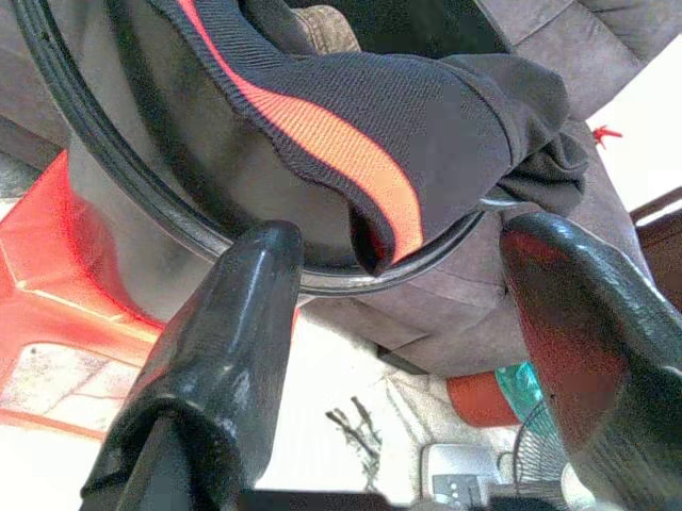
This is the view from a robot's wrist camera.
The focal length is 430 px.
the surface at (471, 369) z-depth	0.90 meters
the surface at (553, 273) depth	0.08 meters
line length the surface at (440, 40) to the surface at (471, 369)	0.71 meters
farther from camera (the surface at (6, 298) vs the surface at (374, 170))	The surface at (6, 298)
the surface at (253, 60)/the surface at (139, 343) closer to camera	The surface at (253, 60)
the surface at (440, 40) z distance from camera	0.37 meters
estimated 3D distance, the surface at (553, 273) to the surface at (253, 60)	0.09 meters
